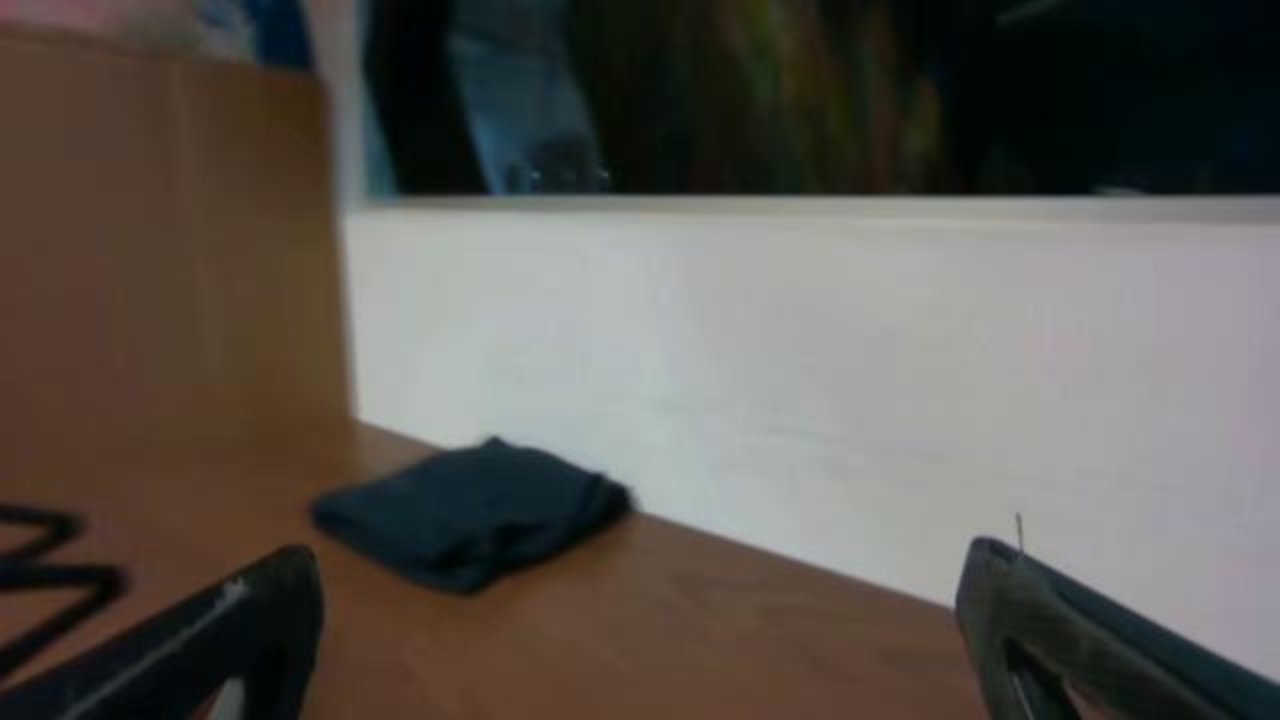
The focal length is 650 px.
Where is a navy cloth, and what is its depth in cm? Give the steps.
Pixel: (469, 517)
Edge pixels: (365, 555), (592, 473)
Span in the image = √((592 − 365)² + (555 − 473)²) = 241 px
Actual span ≈ 25.3 cm
Distance from the camera = focal length × actual span / span in the image = 650 × 25.3 / 241 = 68.2 cm
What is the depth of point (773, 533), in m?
0.686
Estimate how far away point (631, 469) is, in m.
0.783
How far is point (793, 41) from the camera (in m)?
0.618
